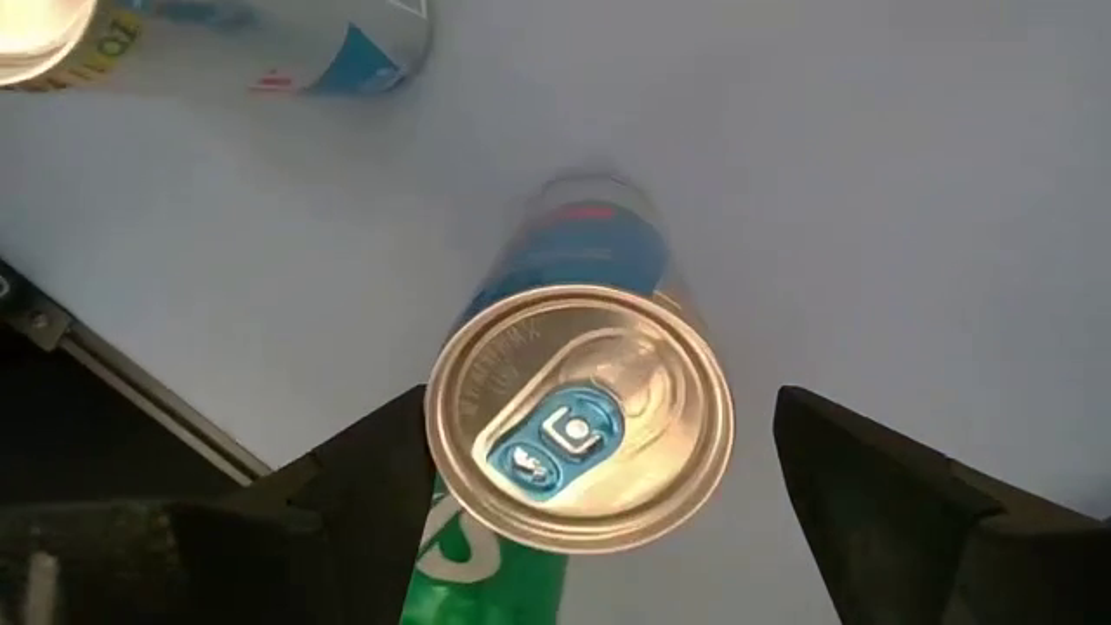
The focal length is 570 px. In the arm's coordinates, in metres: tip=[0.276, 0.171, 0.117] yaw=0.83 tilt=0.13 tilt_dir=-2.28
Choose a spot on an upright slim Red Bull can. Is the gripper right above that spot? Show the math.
Upright slim Red Bull can: at (578, 414)
Spot straight below the gripper: (614, 411)
Error right in the image: about -0.005 m
Error up in the image: about 0.010 m
Image right, in the arm's axes = (cos(yaw), sin(yaw)) = (cos(0.83), sin(0.83)) = (0.675, 0.738)
Image up, in the arm's axes = (-sin(yaw), cos(yaw)) = (-0.738, 0.675)
Move = error right * image right + error up * image up = -0.005 * (0.675, 0.738) + 0.010 * (-0.738, 0.675) = (-0.011, 0.003) m
New position = tip + move = (0.276, 0.171) + (-0.011, 0.003) = (0.265, 0.174) m
Distance to move = sqrt((-0.011)^2 + 0.003^2) = 0.011 m
Lined up (within 0.02 m)? 0.011 < 0.02, so yes
